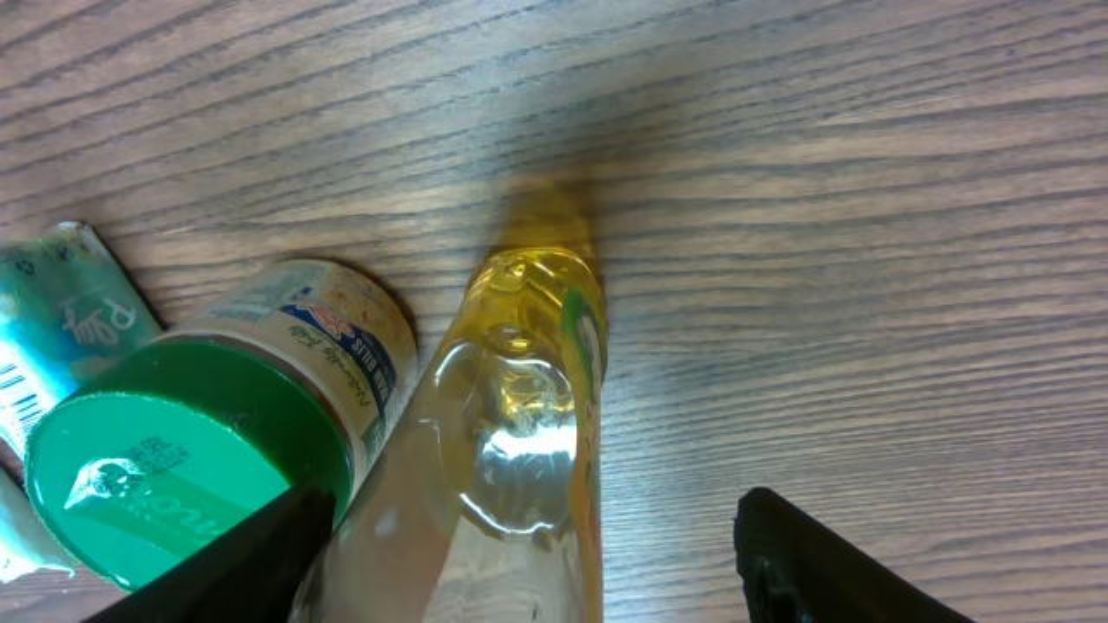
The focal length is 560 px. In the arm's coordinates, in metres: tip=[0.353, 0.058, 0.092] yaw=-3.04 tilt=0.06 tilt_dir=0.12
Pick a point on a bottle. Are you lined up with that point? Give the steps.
Bottle: at (502, 404)
Spot straight below the gripper: (567, 290)
Gap right in the picture ≈ -0.010 m
Gap up in the picture ≈ 0.011 m (measured in the arm's xy plane; from this camera angle, the point appears below the landing spot)
Picture right, in the arm's axes = (cos(yaw), sin(yaw)) = (cos(-3.04), sin(-3.04)) = (-0.995, -0.101)
Picture up, in the arm's axes = (-sin(yaw), cos(yaw)) = (0.101, -0.995)
Move = gap right × picture right + gap up × picture up = -0.010 × (-0.995, -0.101) + 0.011 × (0.101, -0.995) = (0.011, -0.010) m
New position = tip + move = (0.353, 0.058) + (0.011, -0.010) = (0.364, 0.048) m
Length of the move = √(0.011² + (-0.010)²) = 0.015 m
Lined up (within 0.02 m)? 0.015 < 0.02, so yes
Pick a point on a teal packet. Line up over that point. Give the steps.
Teal packet: at (78, 321)
Spot straight below the gripper: (567, 290)
Gap right in the picture ≈ -0.149 m
Gap up in the picture ≈ -0.004 m
Picture right, in the arm's axes = (cos(yaw), sin(yaw)) = (cos(-3.04), sin(-3.04)) = (-0.995, -0.101)
Picture up, in the arm's axes = (-sin(yaw), cos(yaw)) = (0.101, -0.995)
Move = gap right × picture right + gap up × picture up = -0.149 × (-0.995, -0.101) + (-0.004) × (0.101, -0.995) = (0.148, 0.019) m
New position = tip + move = (0.353, 0.058) + (0.148, 0.019) = (0.501, 0.077) m
Length of the move = √(0.148² + 0.019²) = 0.149 m
Lined up to begin with (within 0.02 m)? 0.149 ≥ 0.02, so no
